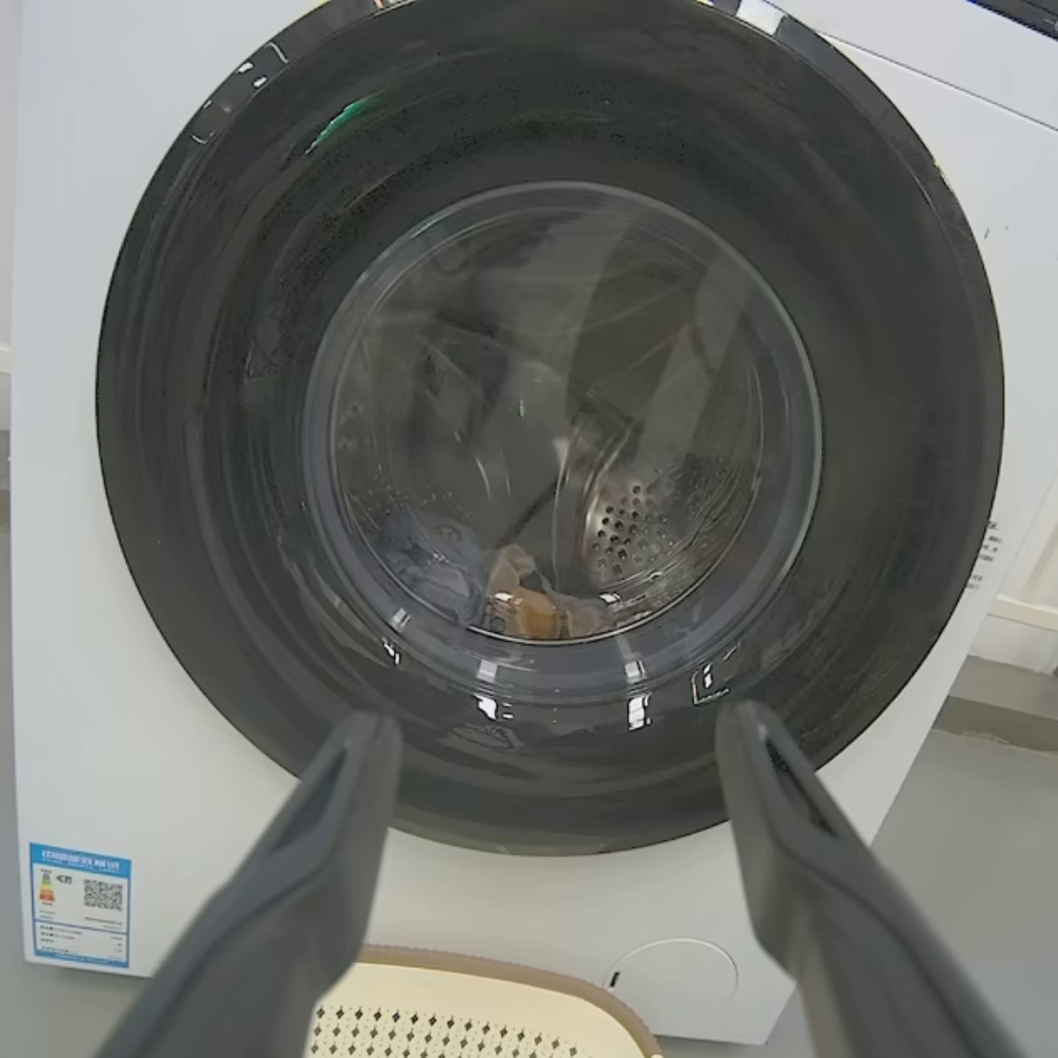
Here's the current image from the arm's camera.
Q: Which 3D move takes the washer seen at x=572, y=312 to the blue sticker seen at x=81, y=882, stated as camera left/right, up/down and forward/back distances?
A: 12.5 inches left, 13.3 inches down, 3.3 inches forward
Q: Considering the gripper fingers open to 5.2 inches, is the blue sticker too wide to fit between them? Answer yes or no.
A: no
